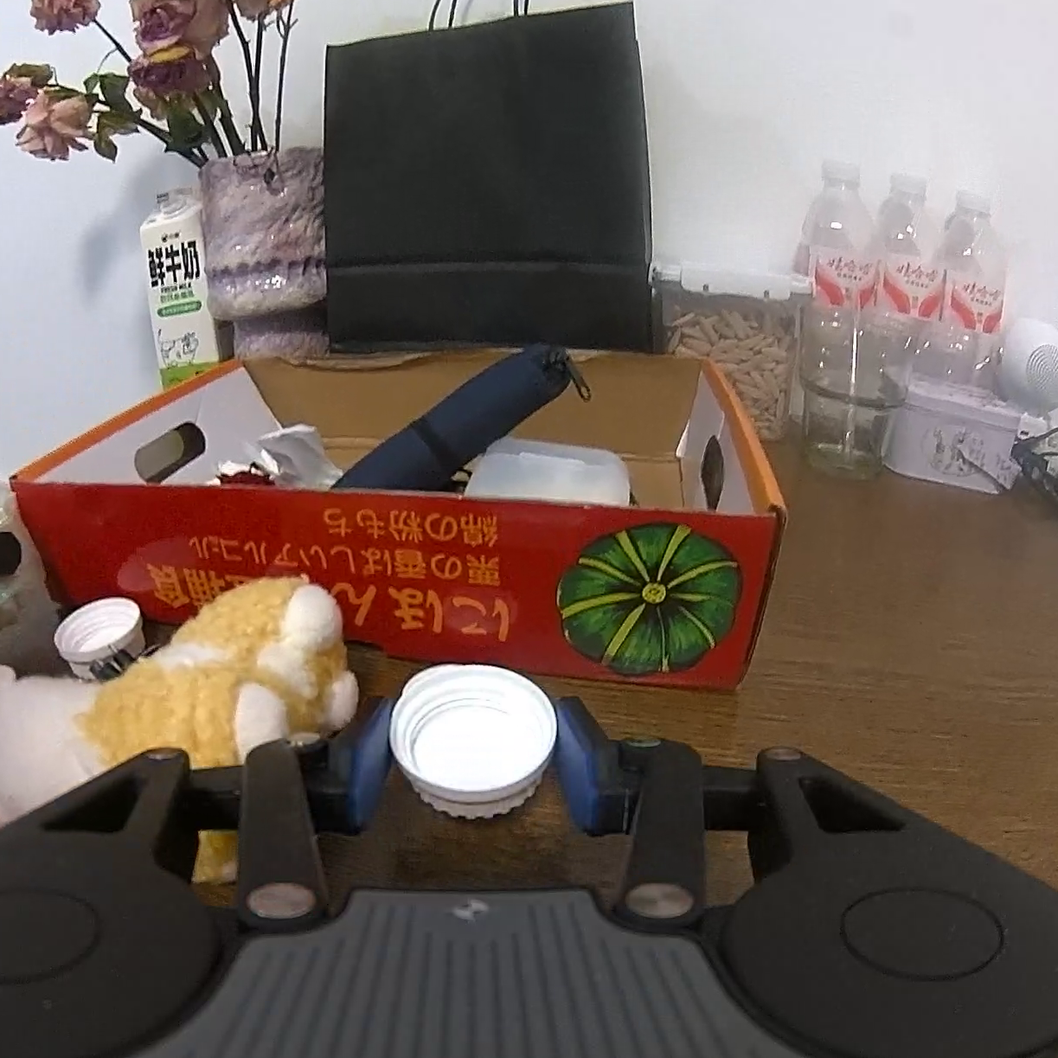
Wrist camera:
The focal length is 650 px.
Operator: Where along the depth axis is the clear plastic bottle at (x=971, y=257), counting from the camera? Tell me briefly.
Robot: Looks like 0.367 metres.
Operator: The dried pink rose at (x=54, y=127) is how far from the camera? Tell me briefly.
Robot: Looks like 0.368 metres.
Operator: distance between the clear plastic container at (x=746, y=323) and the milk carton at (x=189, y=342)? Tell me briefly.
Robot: Best guess: 0.513 metres.
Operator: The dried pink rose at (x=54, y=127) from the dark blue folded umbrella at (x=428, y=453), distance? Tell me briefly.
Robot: Best guess: 0.483 metres.
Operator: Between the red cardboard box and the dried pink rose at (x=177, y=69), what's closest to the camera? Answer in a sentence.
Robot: The red cardboard box is closest.
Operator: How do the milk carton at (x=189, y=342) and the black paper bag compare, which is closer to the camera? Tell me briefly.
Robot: The black paper bag.
